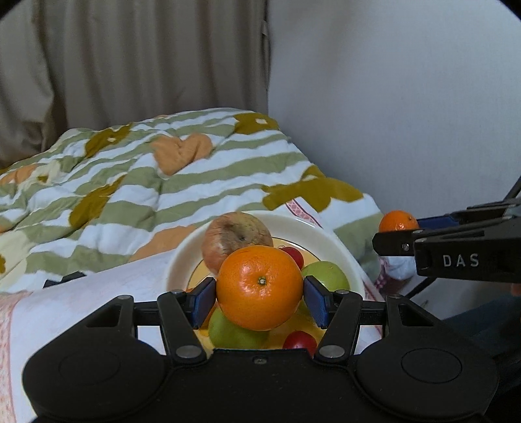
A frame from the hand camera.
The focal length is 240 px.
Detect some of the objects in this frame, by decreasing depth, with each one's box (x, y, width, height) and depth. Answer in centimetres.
1. striped blanket: [0, 108, 381, 184]; 56.2 cm
2. white plate: [163, 211, 202, 87]; 27.6 cm
3. red cherry tomato: [280, 246, 24, 24]; 25.7 cm
4. red yellow apple: [202, 212, 72, 64]; 22.5 cm
5. green apple: [302, 261, 48, 31]; 21.4 cm
6. red cherry tomato: [283, 331, 34, 26]; 19.3 cm
7. green apple: [208, 307, 61, 42]; 18.2 cm

